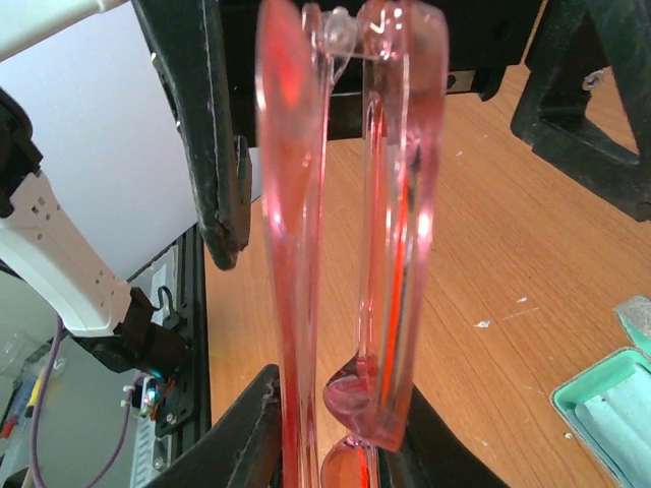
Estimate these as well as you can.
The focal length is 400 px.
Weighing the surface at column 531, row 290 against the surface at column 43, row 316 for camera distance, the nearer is the surface at column 531, row 290.
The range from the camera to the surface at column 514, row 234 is 372 mm.
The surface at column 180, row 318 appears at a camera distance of 609 mm.
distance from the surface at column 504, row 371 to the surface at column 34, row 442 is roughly 586 mm
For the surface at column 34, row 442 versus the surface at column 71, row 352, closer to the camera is the surface at column 34, row 442.
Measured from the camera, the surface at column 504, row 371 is 311 mm away.
